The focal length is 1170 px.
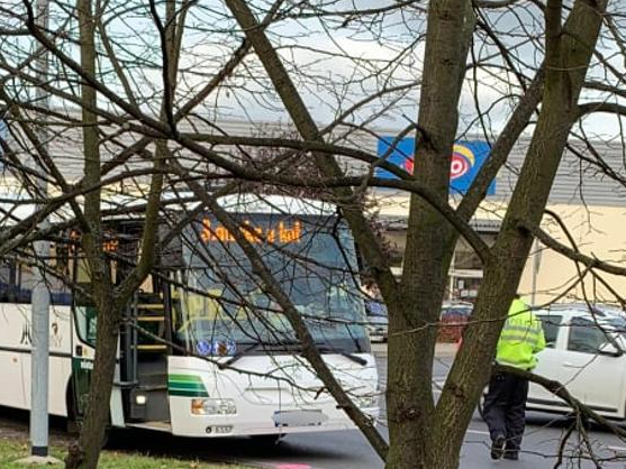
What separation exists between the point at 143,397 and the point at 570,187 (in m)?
8.54

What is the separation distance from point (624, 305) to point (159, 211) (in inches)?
81.8

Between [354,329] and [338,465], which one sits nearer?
[354,329]

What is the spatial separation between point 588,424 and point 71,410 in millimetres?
11169

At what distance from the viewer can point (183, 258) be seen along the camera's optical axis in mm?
6195

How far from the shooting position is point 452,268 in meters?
4.16

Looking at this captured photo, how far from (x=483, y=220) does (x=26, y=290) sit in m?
11.3

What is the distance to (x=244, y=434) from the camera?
12.3 meters

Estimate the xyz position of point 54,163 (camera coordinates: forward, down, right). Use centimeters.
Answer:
(499, -31, -111)

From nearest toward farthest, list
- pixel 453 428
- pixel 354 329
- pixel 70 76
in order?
1. pixel 453 428
2. pixel 70 76
3. pixel 354 329

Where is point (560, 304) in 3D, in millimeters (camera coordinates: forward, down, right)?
(3586, 216, 759)

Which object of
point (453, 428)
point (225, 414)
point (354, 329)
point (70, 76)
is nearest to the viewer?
point (453, 428)

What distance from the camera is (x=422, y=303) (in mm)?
3491

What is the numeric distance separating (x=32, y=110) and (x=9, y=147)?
0.82 meters

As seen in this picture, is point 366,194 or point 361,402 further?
point 361,402

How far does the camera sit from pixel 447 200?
11.4 feet

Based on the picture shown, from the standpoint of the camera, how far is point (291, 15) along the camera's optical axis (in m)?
4.02

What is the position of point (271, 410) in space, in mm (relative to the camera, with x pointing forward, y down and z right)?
(12333, 1863, -441)

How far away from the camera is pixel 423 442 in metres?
3.44

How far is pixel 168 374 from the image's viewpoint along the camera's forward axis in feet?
41.2

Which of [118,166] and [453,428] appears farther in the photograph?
[118,166]

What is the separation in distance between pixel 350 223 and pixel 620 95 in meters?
0.95

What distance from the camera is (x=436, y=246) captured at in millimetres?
3522
